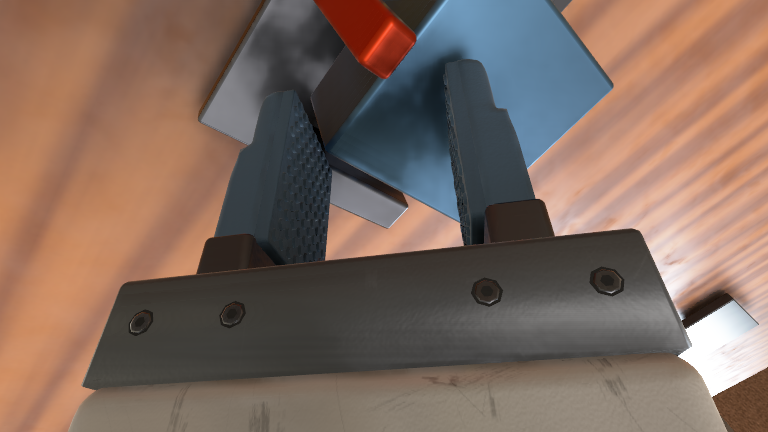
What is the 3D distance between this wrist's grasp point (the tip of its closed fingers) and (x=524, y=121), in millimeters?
51

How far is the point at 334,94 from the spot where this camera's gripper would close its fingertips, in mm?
21

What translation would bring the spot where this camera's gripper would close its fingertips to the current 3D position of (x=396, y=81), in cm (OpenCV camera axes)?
(0.5, -1.0, -1.2)

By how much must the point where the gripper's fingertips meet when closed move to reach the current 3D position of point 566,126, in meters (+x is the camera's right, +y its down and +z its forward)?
(0.068, -0.003, 0.017)

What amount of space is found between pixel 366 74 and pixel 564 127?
76 millimetres

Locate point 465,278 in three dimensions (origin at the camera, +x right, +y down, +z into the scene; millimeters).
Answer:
(13, 10, 65)

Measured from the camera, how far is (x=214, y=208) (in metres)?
0.24

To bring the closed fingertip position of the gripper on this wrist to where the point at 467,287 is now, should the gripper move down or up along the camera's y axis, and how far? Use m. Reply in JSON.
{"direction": "down", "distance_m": 0.041}

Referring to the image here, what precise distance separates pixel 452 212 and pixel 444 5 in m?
0.08

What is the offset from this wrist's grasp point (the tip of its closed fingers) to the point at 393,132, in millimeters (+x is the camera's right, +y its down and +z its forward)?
(4, 2, 0)

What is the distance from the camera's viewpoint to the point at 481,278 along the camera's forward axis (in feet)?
0.21

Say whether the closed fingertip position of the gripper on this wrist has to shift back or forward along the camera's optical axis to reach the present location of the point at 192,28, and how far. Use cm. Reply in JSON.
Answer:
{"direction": "forward", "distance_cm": 4.9}

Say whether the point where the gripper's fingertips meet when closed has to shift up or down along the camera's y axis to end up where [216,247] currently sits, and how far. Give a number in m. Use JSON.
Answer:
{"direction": "down", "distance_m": 0.036}

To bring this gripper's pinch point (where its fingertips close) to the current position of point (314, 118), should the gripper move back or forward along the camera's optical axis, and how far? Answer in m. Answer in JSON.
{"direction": "forward", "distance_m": 0.077}

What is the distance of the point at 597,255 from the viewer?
6.3 cm

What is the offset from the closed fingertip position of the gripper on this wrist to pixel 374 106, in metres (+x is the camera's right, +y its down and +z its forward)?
(-0.002, -0.004, -0.008)

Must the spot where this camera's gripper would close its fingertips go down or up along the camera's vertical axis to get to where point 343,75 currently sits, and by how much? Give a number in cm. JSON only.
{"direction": "up", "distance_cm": 1.9}

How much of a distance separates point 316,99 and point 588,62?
9.3 cm

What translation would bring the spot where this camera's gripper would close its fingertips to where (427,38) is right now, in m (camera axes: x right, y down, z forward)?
(0.013, -0.020, -0.018)

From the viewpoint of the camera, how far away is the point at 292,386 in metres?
0.06
